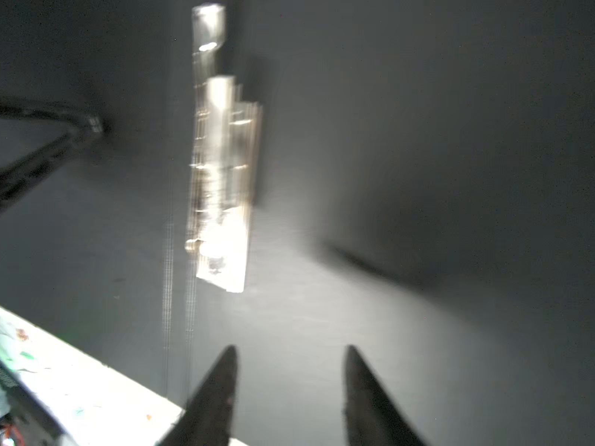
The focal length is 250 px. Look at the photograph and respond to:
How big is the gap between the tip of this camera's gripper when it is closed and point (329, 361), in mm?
56

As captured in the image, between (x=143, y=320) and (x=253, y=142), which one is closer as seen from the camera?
(x=253, y=142)

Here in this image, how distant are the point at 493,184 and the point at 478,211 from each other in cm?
1.1

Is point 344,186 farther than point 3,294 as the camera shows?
No

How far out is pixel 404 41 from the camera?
10.2 centimetres

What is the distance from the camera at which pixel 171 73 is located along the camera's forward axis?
0.137 meters

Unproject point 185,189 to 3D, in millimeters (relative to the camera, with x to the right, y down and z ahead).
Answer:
(-68, -19, 149)

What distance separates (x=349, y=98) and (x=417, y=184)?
47 mm

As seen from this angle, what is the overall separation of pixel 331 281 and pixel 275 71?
0.102 meters

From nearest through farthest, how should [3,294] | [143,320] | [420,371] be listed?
[420,371] → [143,320] → [3,294]

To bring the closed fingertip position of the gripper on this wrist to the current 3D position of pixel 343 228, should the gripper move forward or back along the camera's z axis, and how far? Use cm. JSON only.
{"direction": "forward", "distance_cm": 2.9}

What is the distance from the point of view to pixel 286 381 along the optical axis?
0.504ft

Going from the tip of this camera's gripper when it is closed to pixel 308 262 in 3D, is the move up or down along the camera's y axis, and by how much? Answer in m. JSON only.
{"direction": "up", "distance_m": 0.029}

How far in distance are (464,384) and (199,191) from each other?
0.540ft

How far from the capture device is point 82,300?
0.203 metres

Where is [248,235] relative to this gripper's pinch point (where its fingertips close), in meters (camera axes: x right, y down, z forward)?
(-0.025, -0.042, 0.046)

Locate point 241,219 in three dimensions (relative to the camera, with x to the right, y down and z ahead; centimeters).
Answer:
(-3.2, -0.2, 14.1)

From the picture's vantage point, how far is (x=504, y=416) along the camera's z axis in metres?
0.119

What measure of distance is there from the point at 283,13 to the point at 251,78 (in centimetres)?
3.0

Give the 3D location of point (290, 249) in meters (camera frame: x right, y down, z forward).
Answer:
(-0.004, 0.013, 0.136)

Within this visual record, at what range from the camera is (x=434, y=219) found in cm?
11.2

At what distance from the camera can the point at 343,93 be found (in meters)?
0.112

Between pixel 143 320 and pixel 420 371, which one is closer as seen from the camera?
pixel 420 371

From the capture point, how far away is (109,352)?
0.204 metres

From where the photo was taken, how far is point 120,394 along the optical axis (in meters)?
0.213

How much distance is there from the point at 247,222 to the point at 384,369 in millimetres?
103

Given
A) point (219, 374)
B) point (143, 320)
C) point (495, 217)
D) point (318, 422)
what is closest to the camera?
point (219, 374)
